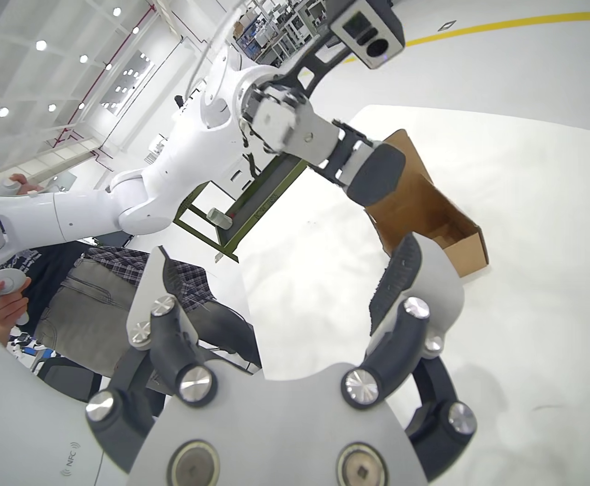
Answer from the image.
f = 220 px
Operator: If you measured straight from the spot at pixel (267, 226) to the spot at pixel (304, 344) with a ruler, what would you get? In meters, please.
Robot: 0.381 m
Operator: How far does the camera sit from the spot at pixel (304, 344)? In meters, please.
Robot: 0.377 m
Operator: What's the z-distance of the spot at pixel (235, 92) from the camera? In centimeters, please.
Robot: 24.2 cm
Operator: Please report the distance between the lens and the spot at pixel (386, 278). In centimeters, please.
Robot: 9.1 cm
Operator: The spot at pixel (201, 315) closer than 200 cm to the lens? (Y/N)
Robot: Y
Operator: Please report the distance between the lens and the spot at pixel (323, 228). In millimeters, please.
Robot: 493 mm
